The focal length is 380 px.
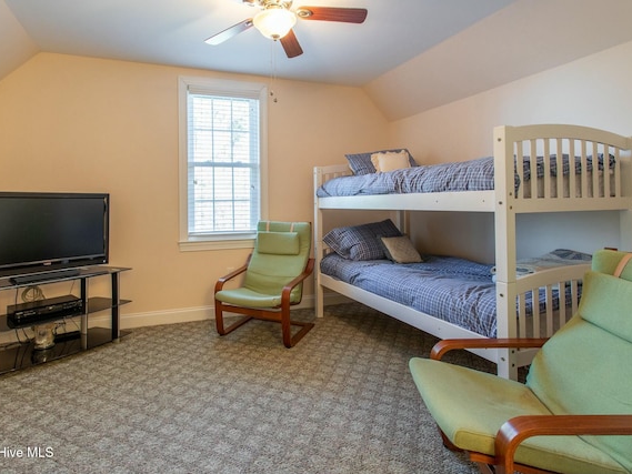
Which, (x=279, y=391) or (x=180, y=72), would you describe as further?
(x=180, y=72)

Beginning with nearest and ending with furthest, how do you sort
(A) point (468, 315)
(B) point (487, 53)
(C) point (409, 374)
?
(A) point (468, 315) → (C) point (409, 374) → (B) point (487, 53)

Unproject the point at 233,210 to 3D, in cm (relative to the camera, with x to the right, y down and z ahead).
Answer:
(-86, -28, 393)

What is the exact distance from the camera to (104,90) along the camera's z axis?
3.37 meters

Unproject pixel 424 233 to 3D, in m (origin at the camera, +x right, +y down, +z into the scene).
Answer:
(1.20, -0.04, 4.22)

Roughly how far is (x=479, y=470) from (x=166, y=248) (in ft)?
10.1

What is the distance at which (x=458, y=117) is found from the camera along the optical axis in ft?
12.0

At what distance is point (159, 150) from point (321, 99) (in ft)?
6.02

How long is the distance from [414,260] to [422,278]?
883 mm

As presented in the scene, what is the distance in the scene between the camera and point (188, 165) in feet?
12.1

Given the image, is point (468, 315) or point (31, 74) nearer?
point (468, 315)

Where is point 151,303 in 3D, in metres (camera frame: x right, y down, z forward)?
(-1.59, 0.64, 3.60)

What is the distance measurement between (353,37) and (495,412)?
9.22ft

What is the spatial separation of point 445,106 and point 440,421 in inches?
128

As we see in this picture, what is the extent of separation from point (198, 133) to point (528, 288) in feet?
10.4

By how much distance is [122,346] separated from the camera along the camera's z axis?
3037 millimetres

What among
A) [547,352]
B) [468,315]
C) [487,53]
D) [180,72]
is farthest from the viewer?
[180,72]

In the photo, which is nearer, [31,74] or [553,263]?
[553,263]

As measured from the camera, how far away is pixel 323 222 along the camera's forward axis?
14.2 ft

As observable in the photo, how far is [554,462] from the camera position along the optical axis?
120 centimetres

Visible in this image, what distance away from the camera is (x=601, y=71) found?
248 cm

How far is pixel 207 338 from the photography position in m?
3.25

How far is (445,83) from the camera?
353 cm
